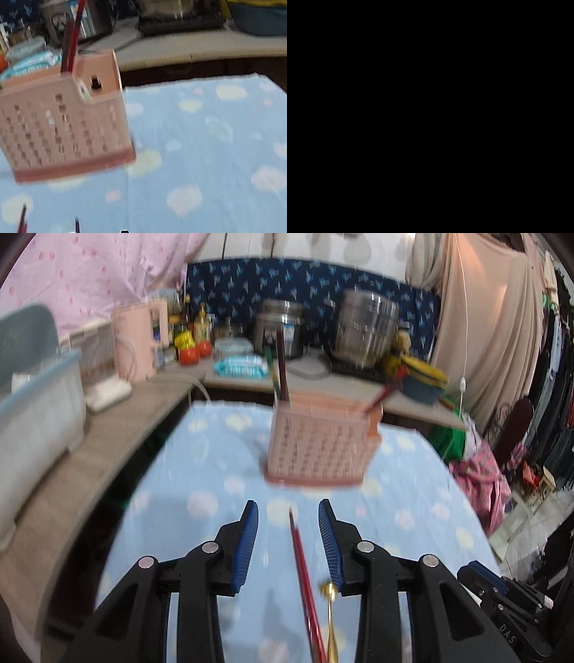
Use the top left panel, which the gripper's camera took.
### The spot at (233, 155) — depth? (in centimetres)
35.5 cm.

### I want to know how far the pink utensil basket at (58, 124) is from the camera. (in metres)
0.332 m.

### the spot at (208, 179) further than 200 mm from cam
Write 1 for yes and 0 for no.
1

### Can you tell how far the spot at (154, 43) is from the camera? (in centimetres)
80.4 cm.

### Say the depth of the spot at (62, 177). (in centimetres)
36.5 cm.

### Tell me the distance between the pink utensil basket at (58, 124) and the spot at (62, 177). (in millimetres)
83 mm.

